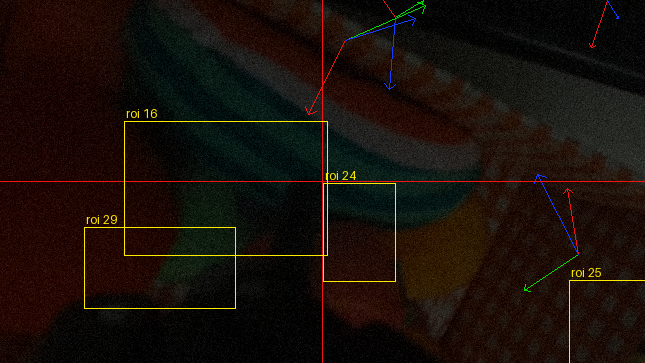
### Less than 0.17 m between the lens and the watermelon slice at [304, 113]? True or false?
False

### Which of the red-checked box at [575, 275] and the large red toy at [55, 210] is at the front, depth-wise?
large red toy

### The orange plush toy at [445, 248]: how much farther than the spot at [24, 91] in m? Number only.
0.079

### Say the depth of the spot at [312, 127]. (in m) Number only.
0.240

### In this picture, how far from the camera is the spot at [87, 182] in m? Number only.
0.223

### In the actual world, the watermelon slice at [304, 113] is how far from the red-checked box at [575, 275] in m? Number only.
0.136

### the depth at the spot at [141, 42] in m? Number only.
0.247

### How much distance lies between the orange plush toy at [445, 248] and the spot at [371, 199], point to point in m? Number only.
0.063

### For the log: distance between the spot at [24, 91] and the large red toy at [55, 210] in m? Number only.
0.037

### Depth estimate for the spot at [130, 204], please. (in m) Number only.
0.234

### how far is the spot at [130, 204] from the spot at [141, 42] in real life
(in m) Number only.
0.051

